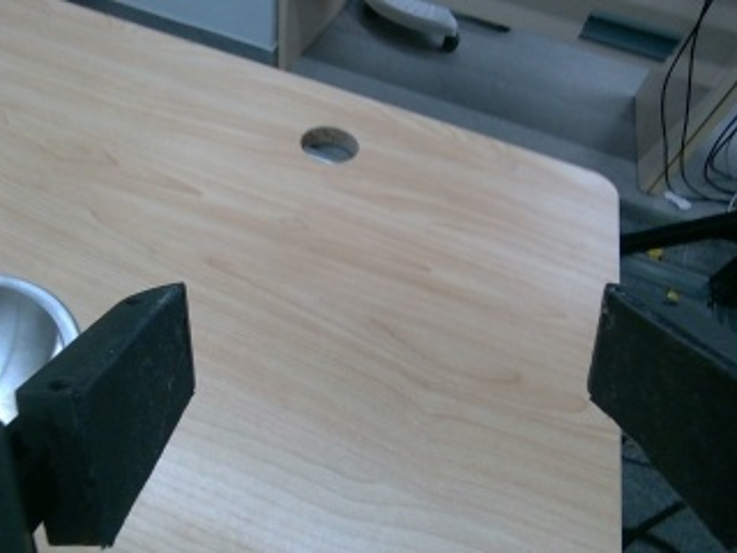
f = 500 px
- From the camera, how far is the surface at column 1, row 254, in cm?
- Around 30.3 cm.
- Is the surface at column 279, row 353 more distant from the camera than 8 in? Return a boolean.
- True
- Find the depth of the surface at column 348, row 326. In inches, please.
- The camera is 12.4 in from the surface at column 348, row 326.
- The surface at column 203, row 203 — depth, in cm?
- Around 35.8 cm.
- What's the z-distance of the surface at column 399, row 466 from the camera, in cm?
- It's about 26.6 cm away.
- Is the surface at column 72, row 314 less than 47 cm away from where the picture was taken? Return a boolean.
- True
